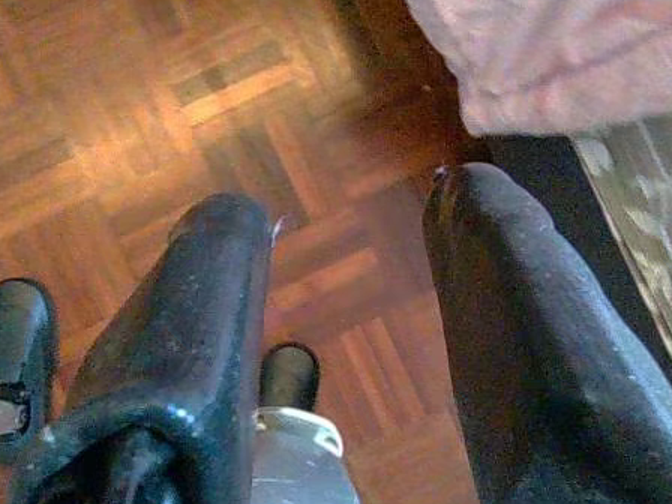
Prompt: Work out how far pixel (315, 62) is from the camera's viewpoint.
Response: It's roughly 685 mm from the lens.

Prompt: Estimate the true distance between pixel (626, 342) and pixel (26, 323).
Response: Around 678 mm.

Prompt: From the camera, how far is pixel (435, 216)?
Response: 99 mm or so.

